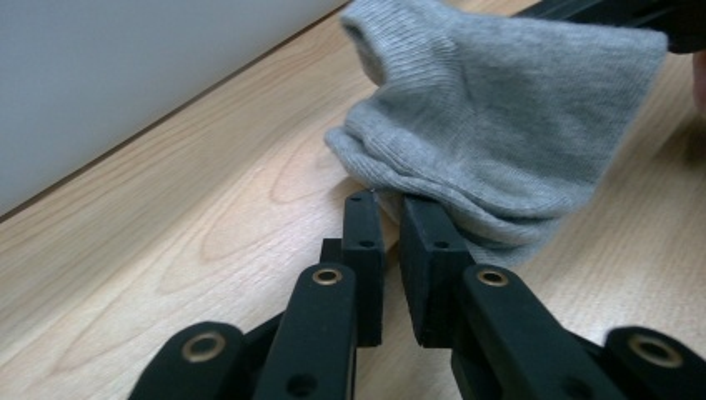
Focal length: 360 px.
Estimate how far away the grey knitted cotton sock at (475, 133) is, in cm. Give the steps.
Physical size: about 6.4 cm
Edge pixels: (348, 115), (612, 153)
Apparent size = sqrt((612 - 348)^2 + (153 - 115)^2) = 267 px
Distance from the camera = focal length * physical size / apparent size = 360 * 6.4 / 267 = 8.6 cm
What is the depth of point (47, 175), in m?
0.12
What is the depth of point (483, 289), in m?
0.06
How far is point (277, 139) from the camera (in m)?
0.14
